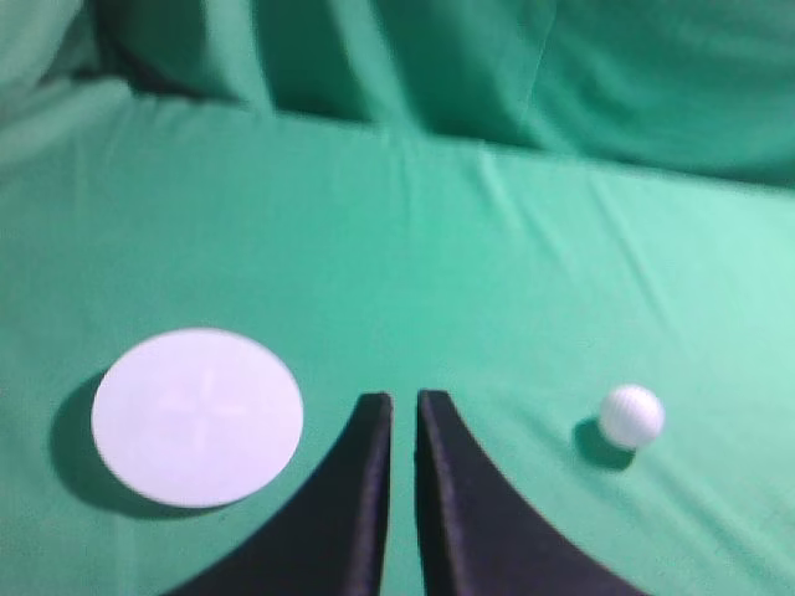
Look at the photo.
Q: The ball @ 634,412, relative to the gripper: left side or right side? Answer in JSON.
A: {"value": "right"}
Q: How far would the fingers have to move in a straight line to touch the white round plate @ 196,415 (centimetres)? Answer in JSON.
A: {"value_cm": 27.6}
Q: Is the ball @ 634,412 beyond where the jaws end up after a 40cm advance along their pointing direction? Answer in JSON.
A: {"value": false}
